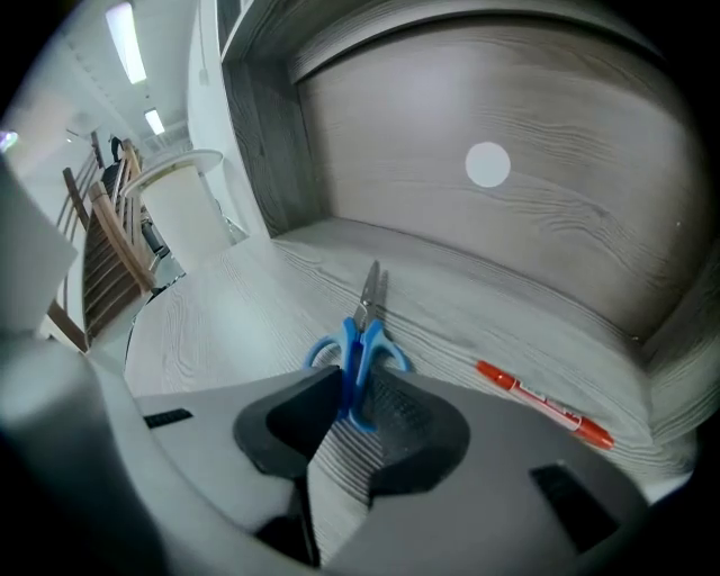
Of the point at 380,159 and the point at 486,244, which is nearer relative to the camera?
the point at 486,244

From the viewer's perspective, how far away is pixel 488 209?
0.513ft

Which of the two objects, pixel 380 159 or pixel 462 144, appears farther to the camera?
pixel 380 159

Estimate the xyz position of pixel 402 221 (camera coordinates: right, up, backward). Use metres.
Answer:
(0.069, 0.099, -0.250)

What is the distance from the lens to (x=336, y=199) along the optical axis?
31.3 centimetres

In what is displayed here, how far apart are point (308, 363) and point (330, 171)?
31.7 cm

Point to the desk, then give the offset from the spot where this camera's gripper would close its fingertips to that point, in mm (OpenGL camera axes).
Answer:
(224, 315), offset (-148, 17, -59)

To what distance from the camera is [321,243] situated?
0.856 ft

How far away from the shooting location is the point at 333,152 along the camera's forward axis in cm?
25.0

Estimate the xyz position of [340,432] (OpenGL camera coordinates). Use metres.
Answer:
(-0.012, -0.106, -0.098)

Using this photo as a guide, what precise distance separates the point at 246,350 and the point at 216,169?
1.804 metres

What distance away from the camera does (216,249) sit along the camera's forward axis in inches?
28.21

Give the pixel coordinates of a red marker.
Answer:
[543, 404]

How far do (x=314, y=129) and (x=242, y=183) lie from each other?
82.6 centimetres

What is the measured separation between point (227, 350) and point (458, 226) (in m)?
0.295

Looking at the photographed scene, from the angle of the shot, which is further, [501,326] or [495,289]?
[495,289]

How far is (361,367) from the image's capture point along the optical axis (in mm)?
114

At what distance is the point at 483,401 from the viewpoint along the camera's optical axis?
0.054 meters

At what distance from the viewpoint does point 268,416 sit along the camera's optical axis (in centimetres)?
4.8
